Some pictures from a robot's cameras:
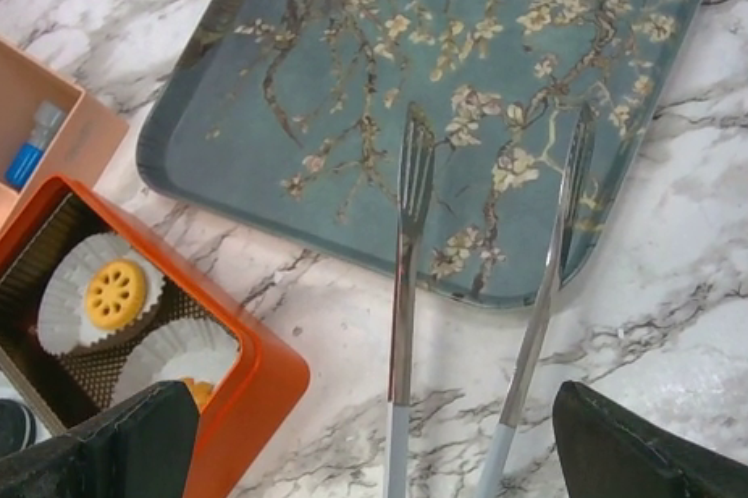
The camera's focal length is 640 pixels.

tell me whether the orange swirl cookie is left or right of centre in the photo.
left
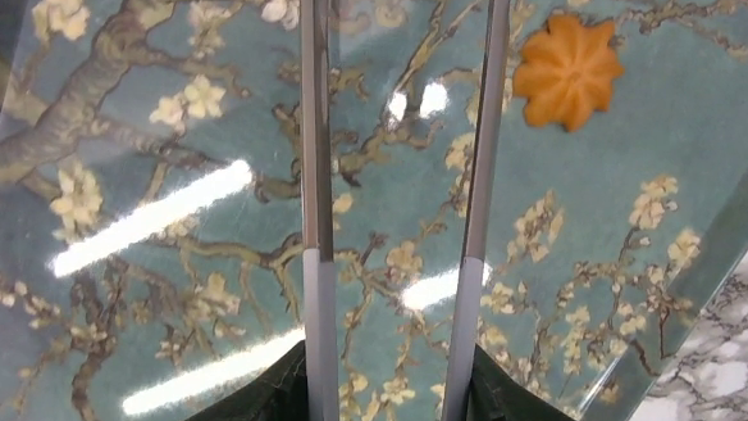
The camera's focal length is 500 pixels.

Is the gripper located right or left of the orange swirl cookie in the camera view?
left
